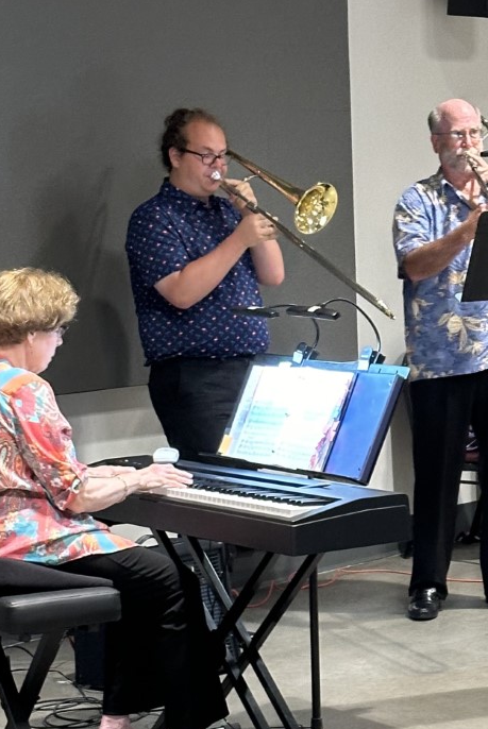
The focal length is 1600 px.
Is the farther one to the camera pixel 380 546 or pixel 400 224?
pixel 380 546

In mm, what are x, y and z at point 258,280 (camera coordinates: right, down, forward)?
(47, -267, 5061)

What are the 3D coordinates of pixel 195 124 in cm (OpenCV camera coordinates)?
(-15, -72, 479)

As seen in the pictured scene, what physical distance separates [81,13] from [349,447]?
2.08 m

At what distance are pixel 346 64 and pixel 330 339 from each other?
1.04m

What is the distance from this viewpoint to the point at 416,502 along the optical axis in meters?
5.29

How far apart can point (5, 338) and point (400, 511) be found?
94 centimetres

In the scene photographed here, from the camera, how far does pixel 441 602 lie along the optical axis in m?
5.32

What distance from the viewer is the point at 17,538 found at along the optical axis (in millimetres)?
3436

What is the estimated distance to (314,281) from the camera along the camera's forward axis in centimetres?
584

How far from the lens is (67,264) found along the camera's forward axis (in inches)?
196

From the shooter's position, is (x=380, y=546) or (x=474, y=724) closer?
(x=474, y=724)

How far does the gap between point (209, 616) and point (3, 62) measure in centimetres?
176

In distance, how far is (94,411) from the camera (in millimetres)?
5175

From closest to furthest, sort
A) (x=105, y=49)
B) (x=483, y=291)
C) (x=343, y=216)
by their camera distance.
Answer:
(x=483, y=291) → (x=105, y=49) → (x=343, y=216)

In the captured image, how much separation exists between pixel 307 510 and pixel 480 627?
1.93m

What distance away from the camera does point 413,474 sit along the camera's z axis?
6.51 m

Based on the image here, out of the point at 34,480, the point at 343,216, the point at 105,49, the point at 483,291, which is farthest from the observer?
the point at 343,216

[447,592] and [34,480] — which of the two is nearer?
[34,480]

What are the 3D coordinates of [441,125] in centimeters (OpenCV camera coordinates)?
(62, -75, 502)

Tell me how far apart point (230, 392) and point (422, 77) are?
2.13 metres

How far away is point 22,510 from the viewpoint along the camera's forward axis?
136 inches

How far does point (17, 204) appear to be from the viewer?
484 cm
